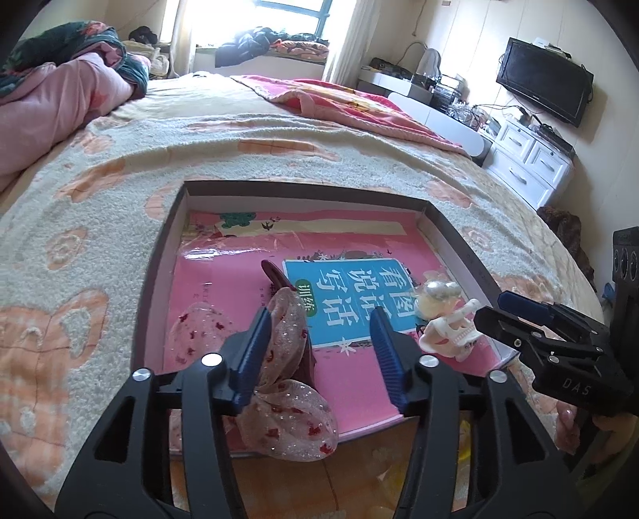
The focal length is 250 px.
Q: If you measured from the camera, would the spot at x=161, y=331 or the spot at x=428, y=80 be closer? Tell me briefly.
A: It's the spot at x=161, y=331.
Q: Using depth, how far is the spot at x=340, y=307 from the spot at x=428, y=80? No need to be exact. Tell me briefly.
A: About 2552 mm apart.
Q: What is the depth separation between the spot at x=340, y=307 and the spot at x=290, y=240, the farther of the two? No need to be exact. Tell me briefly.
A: Roughly 45 mm farther from the camera.
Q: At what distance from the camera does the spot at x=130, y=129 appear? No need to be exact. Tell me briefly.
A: Its depth is about 364 mm.
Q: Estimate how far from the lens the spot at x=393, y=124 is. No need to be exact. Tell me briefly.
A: About 677 mm.
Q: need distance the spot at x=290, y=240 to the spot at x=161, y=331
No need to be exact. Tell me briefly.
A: Looks like 142 mm.
